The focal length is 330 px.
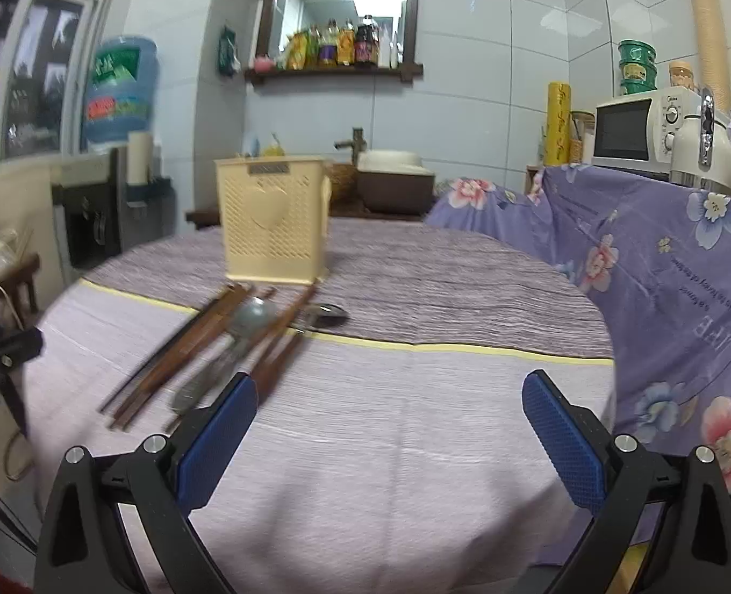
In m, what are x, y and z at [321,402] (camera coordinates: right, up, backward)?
(-0.030, -0.070, -0.212)

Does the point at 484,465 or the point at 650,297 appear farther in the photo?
the point at 650,297

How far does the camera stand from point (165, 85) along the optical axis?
0.872 meters

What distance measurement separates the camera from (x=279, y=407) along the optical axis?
0.206 m

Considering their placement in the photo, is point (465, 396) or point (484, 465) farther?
point (465, 396)

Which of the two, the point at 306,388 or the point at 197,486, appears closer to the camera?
the point at 197,486

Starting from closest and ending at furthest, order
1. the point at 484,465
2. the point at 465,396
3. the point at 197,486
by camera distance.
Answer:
the point at 197,486
the point at 484,465
the point at 465,396

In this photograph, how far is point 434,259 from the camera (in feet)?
1.704

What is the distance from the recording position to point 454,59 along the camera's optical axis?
3.628ft

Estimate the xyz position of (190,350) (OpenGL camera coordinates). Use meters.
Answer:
(-0.152, -0.048, -0.255)

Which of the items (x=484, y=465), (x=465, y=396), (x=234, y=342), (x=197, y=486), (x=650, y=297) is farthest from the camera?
(x=650, y=297)

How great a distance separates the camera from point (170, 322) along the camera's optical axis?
0.301 metres

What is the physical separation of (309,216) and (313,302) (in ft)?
0.329

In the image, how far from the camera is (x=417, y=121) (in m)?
1.236

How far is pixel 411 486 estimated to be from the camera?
14.8cm

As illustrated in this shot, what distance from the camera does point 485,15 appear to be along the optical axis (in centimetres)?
99.1

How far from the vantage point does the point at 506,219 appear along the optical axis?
872 mm

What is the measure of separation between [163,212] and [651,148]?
1.604 m

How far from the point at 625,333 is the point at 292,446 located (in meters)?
0.684

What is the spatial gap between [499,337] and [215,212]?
989 millimetres

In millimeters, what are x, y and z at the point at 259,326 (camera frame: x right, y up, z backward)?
(-96, -27, -289)

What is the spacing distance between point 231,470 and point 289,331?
0.528 feet

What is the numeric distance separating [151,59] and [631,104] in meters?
1.589
